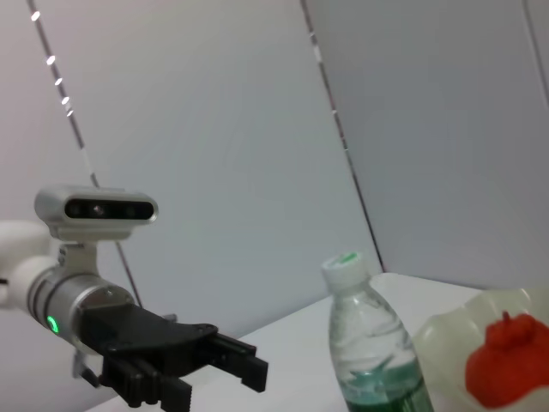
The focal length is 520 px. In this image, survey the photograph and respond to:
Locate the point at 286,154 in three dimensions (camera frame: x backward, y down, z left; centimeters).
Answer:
(-87.3, -9.0, -1.0)

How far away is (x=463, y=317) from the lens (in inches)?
21.10

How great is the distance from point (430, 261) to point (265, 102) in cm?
36.6

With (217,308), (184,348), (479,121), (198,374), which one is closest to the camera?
(184,348)

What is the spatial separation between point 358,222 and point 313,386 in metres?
0.380

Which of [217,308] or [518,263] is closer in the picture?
[518,263]

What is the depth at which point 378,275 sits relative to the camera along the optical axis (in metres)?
0.923

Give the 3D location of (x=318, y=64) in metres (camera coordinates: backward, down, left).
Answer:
(-0.882, -0.241, -0.065)

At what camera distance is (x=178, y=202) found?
0.825 metres

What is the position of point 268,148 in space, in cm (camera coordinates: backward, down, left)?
(-86.4, -9.9, 1.9)

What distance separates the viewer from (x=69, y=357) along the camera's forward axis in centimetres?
77.5

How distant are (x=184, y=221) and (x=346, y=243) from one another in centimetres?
28.4

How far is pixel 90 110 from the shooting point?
2.564 ft

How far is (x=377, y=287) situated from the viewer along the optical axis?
0.862m

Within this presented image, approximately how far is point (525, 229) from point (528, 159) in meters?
0.089

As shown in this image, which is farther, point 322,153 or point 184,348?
point 322,153

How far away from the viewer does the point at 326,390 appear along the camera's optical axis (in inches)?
22.67

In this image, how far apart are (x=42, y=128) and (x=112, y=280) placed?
24.7 centimetres

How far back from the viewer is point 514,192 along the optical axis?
0.606 metres

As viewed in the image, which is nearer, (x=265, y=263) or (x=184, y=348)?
(x=184, y=348)

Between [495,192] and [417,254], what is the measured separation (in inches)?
8.49

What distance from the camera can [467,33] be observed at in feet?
1.922

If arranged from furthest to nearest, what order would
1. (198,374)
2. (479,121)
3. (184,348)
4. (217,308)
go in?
(217,308) → (198,374) → (479,121) → (184,348)
